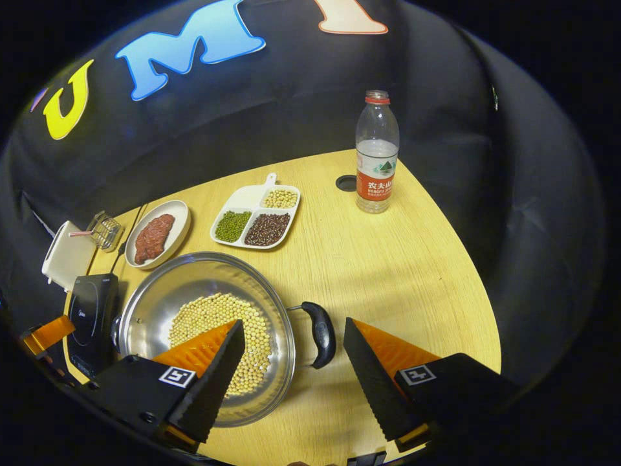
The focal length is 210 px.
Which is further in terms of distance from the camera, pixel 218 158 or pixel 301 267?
pixel 218 158

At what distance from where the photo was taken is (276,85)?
0.36 m

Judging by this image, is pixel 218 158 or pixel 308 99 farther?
pixel 218 158

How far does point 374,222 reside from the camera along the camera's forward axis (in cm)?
33.9

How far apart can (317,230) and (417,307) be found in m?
0.21

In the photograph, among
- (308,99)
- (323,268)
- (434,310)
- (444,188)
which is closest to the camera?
(434,310)

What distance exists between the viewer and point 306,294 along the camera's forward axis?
0.901ft

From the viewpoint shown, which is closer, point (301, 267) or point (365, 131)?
point (365, 131)

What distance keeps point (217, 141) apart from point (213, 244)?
1.021 ft

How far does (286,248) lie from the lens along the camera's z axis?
33.3 cm

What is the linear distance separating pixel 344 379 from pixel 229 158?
0.58m

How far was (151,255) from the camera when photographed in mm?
345

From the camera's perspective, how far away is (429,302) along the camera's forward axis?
0.767 ft

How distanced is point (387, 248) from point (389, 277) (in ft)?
0.17

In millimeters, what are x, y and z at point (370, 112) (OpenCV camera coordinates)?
(83, -180, 223)

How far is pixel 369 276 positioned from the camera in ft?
0.91

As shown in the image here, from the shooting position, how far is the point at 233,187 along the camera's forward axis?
48.3 centimetres

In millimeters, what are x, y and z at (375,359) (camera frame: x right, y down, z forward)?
(36, 74, 86)

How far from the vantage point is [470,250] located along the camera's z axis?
636mm

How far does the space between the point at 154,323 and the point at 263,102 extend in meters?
0.56

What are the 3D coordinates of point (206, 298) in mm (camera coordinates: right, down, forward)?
(-164, 118, 286)

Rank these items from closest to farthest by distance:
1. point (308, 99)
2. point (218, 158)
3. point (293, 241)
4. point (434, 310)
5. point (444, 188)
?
1. point (434, 310)
2. point (293, 241)
3. point (308, 99)
4. point (218, 158)
5. point (444, 188)

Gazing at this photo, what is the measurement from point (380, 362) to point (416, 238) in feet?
0.88
